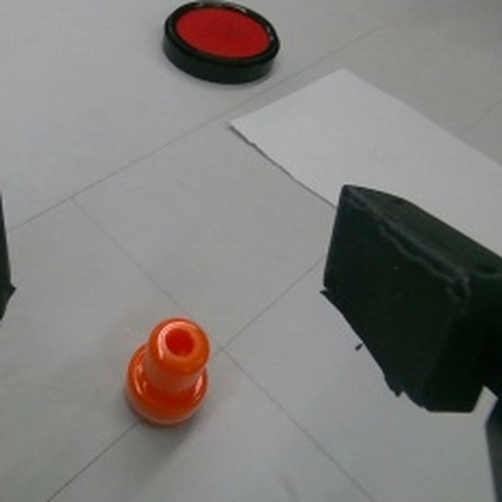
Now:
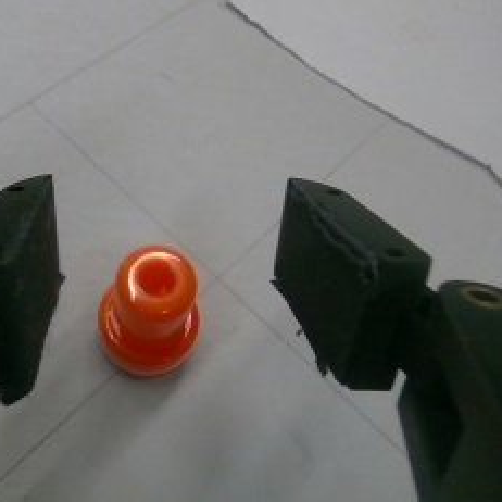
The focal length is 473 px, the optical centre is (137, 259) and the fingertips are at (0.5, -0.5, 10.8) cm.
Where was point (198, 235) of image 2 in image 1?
[207, 312]
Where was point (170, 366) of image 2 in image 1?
[183, 416]
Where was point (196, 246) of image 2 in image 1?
[205, 321]
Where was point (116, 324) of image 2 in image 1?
[143, 379]
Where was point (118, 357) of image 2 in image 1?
[141, 407]
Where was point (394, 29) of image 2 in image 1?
[364, 154]
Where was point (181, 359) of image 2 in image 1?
[192, 411]
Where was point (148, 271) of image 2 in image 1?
[172, 336]
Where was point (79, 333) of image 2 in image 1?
[109, 388]
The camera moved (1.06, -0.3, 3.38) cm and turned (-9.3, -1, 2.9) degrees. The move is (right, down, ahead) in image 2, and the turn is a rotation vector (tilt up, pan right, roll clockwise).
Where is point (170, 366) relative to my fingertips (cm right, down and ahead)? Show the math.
In image 1: (183, 416)
Lens distortion: small
Without the rotation = (183, 416) rotated by (9.3, 1, -2.9) degrees = (195, 332)
Disparity in y = 332 - 366 = -34 px
Pixels from centre = 332 - 259 = 73 px
Depth = (focal length * move down - pixels from centre * move ahead) / disparity = (473 * (-0.3) - 73 * 3.38) / (-34) = (-141.9 - 246.74) / (-34) = -388.64 / (-34) = 11.4 cm
Right of the camera = (x - centre x) * depth / focal length = (170 - 137) * 11.4 / 473 = 0.8 cm
Down from the camera = (y - centre y) * depth / focal length = (366 - 259) * 11.4 / 473 = 2.6 cm
From the fingertips = (right, down, depth) - fingertips = (0.8, 2.6, 11.4) - (0.5, -0.5, 10.8) = (0.3, 3.1, 0.6) cm
Between the fingers? no
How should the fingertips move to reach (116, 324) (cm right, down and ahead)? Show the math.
In image 1: (143, 379)
Lens distortion: small
Without the rotation = (143, 379) rotated by (9.3, 1, -2.9) degrees = (155, 299)
Disparity in x = 155 - 116 = 39 px
Pixels from centre = 155 - 137 = 18 px
Depth = (focal length * move right - pixels from centre * move ahead) / disparity = (473 * 1.06 - 18 * 3.38) / 39 = (501.38 - 60.84) / 39 = 440.54 / 39 = 11.3 cm
Right of the camera = (x - centre x) * depth / focal length = (116 - 137) * 11.3 / 473 = -0.5 cm
Down from the camera = (y - centre y) * depth / focal length = (324 - 259) * 11.3 / 473 = 1.6 cm
From the fingertips = (right, down, depth) - fingertips = (-0.5, 1.6, 11.3) - (0.5, -0.5, 10.8) = (-1.0, 2.1, 0.5) cm
Between the fingers? no
